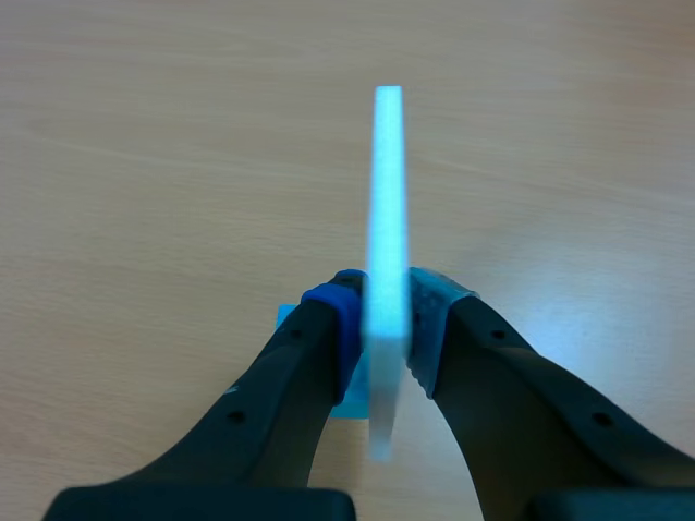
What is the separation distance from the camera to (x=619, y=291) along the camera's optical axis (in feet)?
0.60

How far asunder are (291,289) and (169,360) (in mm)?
52

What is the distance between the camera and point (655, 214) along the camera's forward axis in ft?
0.69

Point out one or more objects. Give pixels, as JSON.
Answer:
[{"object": "card", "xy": [388, 207]}]

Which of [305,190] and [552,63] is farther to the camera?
[552,63]

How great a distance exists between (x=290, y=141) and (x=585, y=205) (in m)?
0.15

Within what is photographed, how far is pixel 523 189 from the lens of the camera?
0.21 meters

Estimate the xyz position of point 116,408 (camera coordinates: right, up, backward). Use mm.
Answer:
(-78, -50, -143)

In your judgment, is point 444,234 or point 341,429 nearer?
point 341,429

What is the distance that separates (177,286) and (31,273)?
0.06 meters

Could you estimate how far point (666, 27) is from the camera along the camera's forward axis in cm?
31.0

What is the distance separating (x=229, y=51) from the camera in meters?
0.26

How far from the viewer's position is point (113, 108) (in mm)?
224

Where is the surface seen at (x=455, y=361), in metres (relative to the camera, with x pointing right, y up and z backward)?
(0.030, -0.028, -0.119)

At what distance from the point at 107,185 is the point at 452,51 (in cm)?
21.8

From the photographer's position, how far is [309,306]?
122 millimetres

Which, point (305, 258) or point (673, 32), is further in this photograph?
point (673, 32)

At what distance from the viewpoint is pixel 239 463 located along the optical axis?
71mm
